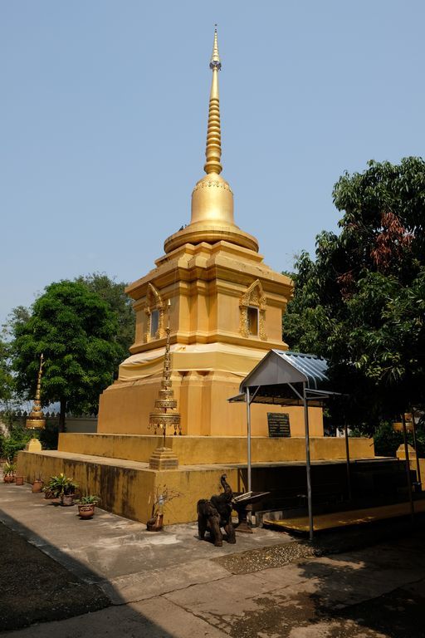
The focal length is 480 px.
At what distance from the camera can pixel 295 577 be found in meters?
6.80

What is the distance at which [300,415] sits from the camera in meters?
15.4

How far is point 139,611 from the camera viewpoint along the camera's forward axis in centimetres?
560

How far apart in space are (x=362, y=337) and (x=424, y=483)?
12.7m

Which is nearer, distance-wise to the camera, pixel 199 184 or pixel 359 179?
pixel 359 179

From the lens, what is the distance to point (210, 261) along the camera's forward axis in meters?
15.8

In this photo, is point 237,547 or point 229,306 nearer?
point 237,547

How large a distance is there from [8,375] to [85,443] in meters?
15.2

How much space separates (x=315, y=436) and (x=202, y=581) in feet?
32.1

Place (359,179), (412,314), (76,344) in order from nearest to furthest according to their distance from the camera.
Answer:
(412,314) < (359,179) < (76,344)

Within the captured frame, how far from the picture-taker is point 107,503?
37.7 ft

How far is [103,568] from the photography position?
276 inches

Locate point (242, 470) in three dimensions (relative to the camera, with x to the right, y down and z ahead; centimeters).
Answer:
(71, 355, 1126)

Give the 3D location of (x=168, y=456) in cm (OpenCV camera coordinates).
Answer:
(-92, 290, 1015)

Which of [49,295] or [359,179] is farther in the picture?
[49,295]

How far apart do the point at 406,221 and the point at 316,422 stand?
8863 mm

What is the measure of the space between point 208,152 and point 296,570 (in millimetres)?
16200

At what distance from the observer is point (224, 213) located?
1845 cm

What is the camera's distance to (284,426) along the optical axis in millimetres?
14641

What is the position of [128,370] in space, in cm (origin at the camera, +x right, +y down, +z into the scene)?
(-300, 182, 1711)

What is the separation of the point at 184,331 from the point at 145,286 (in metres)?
2.97

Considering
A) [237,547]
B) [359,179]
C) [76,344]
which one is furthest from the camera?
[76,344]

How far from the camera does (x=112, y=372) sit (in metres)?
31.4
